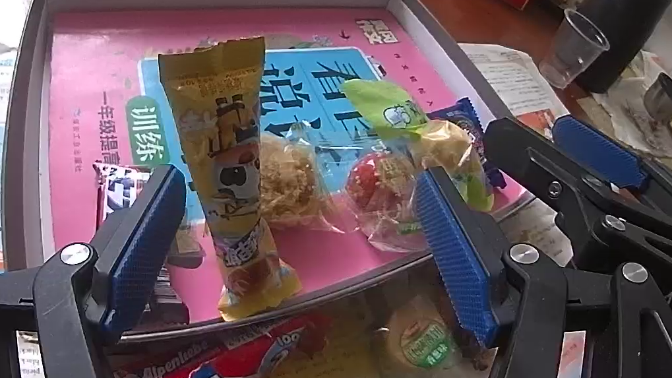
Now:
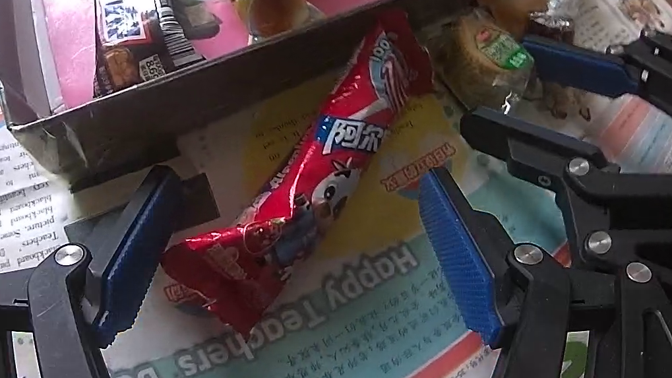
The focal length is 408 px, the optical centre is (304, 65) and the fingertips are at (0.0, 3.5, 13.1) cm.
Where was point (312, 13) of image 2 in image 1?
[282, 276]
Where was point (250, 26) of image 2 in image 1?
[226, 284]
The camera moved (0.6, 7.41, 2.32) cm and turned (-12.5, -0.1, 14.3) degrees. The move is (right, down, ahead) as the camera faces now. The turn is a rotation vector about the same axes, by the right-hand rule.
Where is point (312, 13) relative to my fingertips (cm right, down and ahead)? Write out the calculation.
Match in image 1: (282, 276)
Lens distortion: too large to triangulate
Depth by eye ≈ 15.5 cm
Right of the camera = (x − centre x) × depth / focal length = (312 − 304) × 15.5 / 408 = 0.3 cm
Down from the camera = (y − centre y) × depth / focal length = (13 − 65) × 15.5 / 408 = -2.0 cm
From the fingertips = (right, down, depth) − fingertips = (0.3, -2.0, 15.5) − (0.0, 3.5, 13.1) = (0.3, -5.5, 2.4) cm
If I closed now, would that point be between the fingertips? no
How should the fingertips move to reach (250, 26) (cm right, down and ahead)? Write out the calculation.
Match in image 1: (226, 284)
Lens distortion: too large to triangulate
Depth by eye ≈ 14.1 cm
Right of the camera = (x − centre x) × depth / focal length = (250 − 304) × 14.1 / 408 = -1.9 cm
Down from the camera = (y − centre y) × depth / focal length = (26 − 65) × 14.1 / 408 = -1.3 cm
From the fingertips = (right, down, depth) − fingertips = (-1.9, -1.3, 14.1) − (0.0, 3.5, 13.1) = (-1.9, -4.8, 1.0) cm
If I closed now, would that point be between the fingertips? no
